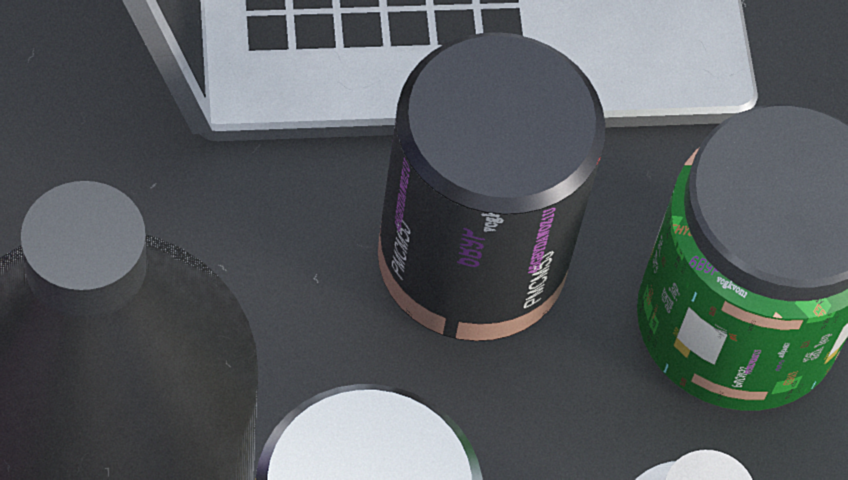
[INFO] the can at (488, 184) grasp width: 7.2 centimeters
